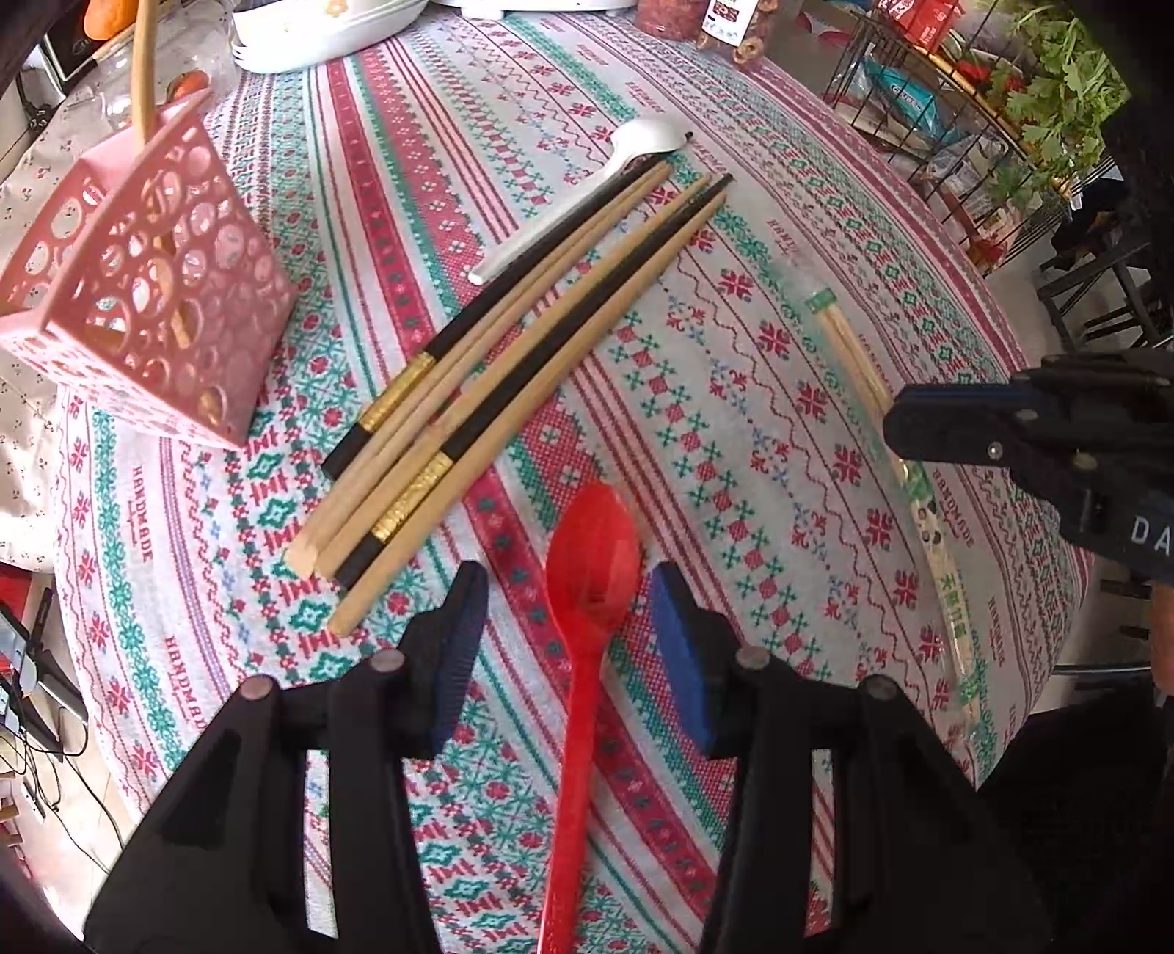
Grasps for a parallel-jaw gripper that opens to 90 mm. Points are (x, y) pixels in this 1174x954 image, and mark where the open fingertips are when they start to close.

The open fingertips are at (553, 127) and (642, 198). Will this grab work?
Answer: No

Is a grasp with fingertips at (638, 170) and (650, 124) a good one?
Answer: No

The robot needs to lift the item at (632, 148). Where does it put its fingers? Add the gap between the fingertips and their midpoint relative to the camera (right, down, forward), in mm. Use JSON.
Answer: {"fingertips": [[610, 123], [682, 170]], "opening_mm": 51, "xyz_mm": [40, -160, 186]}

